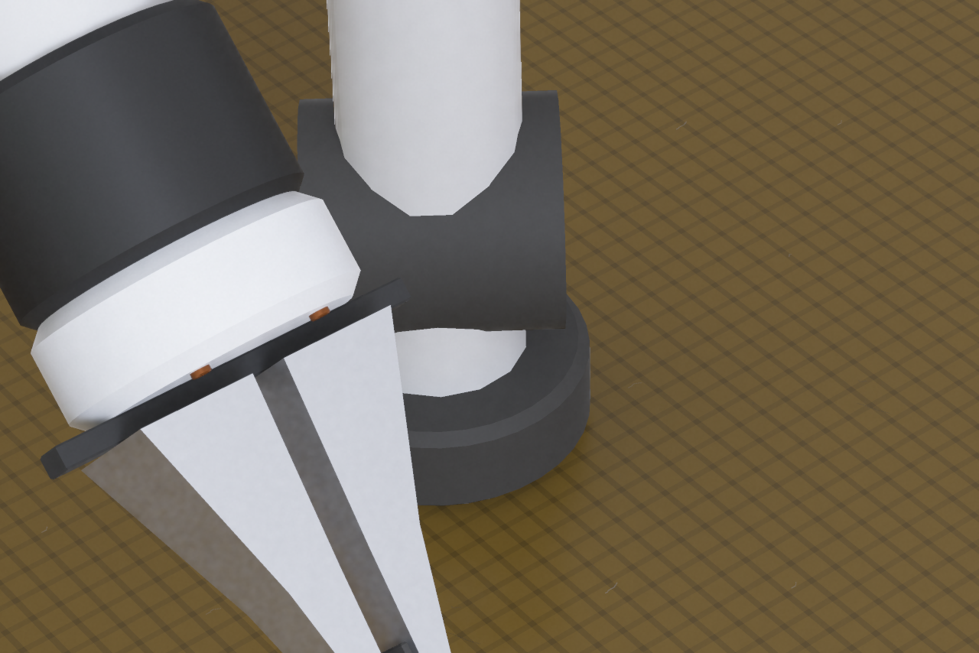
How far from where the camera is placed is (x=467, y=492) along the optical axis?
1.300 meters

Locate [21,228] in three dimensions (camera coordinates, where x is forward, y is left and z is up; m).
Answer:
(0.835, 0.105, 0.022)

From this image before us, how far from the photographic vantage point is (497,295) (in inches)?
49.59

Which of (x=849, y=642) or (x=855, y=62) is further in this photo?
(x=855, y=62)

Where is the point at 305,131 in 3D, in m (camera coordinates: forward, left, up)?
(1.259, 0.062, 0.066)

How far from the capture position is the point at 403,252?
4.099 feet

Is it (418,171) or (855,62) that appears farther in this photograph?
(855,62)

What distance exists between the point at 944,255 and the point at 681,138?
12.3cm

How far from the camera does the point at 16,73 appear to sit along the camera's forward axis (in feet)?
2.727

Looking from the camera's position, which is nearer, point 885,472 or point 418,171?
point 418,171

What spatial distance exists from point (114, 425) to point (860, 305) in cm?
59.2

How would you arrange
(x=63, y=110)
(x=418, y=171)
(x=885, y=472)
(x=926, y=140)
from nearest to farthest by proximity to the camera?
(x=63, y=110) < (x=418, y=171) < (x=885, y=472) < (x=926, y=140)

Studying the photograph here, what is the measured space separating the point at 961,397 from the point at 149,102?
57.7 cm

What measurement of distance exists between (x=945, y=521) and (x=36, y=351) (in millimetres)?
523

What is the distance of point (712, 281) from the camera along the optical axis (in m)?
1.399

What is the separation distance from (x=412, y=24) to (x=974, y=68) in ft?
1.233

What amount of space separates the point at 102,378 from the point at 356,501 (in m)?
0.066

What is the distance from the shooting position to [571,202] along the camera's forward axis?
1.438 metres

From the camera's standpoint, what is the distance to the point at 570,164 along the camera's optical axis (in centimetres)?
145.6

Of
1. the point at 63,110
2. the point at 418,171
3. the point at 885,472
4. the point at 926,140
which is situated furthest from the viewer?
the point at 926,140

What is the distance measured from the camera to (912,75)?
1495mm

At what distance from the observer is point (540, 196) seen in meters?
1.247

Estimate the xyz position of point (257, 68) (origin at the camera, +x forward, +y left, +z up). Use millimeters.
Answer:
(1509, 94, 105)
